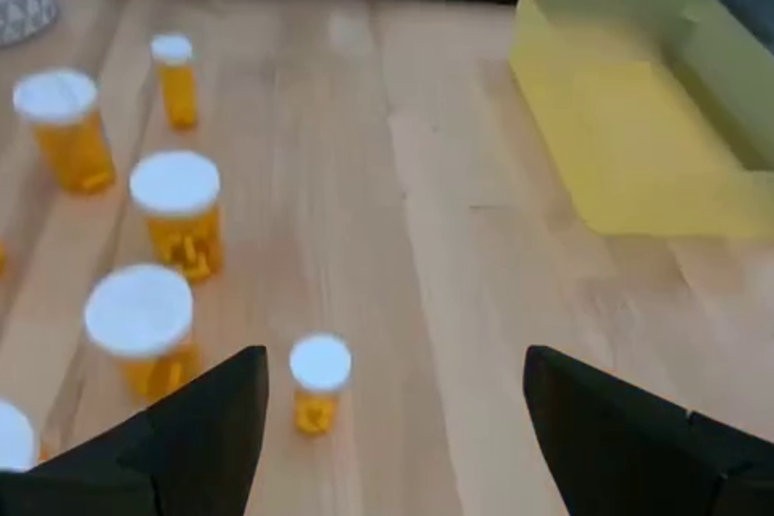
### Edge to edge, how wide is the round white cap @ column 138, row 313?
A. 0.4 inches
B. 0.2 inches
C. 1.7 inches
D. 0.9 inches
C

### What's the 3D distance the small-capped amber bottle @ column 170, row 44 to the round white cap @ column 138, row 313?
A. 2.8 inches
B. 5.0 inches
C. 8.7 inches
C

### What's the range from the camera to the small-capped amber bottle @ column 170, row 44?
A. 22.8 inches
B. 37.8 inches
C. 13.8 inches
C

### Estimate how far from the lens the round white cap @ column 138, row 313 is.
A. 8.6 inches
B. 38.9 inches
C. 18.3 inches
D. 82.6 inches
A

